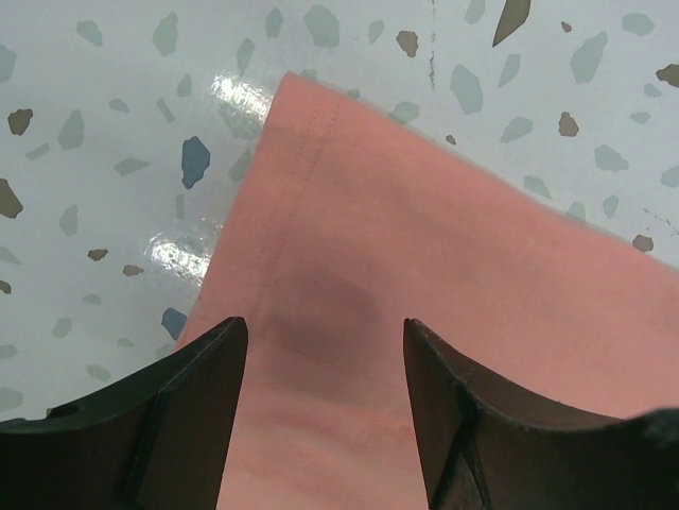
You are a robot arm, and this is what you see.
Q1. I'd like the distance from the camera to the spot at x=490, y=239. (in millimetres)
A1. 186 mm.

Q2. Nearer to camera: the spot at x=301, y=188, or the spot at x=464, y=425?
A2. Should be the spot at x=464, y=425.

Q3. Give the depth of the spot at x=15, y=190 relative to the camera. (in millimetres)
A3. It's roughly 177 mm from the lens.

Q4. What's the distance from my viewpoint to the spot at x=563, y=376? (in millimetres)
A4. Depth: 197 mm.

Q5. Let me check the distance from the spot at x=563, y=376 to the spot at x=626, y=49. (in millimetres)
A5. My estimate is 149 mm.

